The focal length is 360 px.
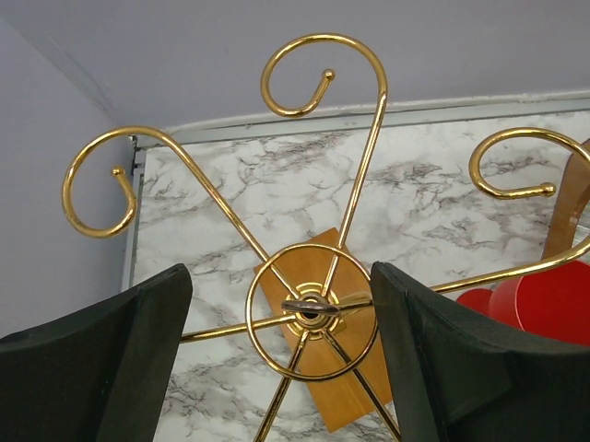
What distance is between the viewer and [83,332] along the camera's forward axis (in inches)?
3.02

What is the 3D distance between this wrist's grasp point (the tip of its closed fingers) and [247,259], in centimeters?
35.0

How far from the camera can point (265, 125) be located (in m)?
0.557

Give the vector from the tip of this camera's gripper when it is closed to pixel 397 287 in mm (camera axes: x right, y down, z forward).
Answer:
(39, 1, -35)

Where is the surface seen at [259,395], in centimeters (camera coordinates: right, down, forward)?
(-4.8, 20.7, 43.9)

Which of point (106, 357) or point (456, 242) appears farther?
point (456, 242)

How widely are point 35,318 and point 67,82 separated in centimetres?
29.9

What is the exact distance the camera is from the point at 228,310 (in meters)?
0.475

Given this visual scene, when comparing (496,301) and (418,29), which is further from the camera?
(418,29)

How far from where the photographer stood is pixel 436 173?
500 millimetres

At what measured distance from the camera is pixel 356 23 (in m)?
0.409

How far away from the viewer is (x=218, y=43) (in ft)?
1.413

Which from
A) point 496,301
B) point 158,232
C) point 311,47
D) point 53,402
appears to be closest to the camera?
point 53,402

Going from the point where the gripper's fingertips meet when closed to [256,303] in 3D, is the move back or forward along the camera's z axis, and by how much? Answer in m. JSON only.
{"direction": "forward", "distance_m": 0.324}

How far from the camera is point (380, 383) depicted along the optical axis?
0.411 meters

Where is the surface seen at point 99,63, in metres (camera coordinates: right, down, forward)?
(-0.251, -0.204, 0.451)

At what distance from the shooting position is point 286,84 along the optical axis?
1.653ft

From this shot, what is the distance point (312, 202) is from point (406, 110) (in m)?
0.200

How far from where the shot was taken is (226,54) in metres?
0.449

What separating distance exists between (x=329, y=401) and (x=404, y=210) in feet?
0.851

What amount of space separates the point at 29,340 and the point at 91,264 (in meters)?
0.470

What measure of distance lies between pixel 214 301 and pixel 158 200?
0.177 metres

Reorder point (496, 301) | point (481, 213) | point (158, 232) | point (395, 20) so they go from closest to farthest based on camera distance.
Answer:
point (496, 301)
point (395, 20)
point (481, 213)
point (158, 232)

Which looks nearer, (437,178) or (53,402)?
(53,402)

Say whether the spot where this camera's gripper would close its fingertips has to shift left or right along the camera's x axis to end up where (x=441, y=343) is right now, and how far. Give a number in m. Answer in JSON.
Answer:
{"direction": "right", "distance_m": 0.039}

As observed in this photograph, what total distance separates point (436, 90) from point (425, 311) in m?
0.511

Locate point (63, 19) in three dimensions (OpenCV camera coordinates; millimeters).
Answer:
(-255, -224, 388)
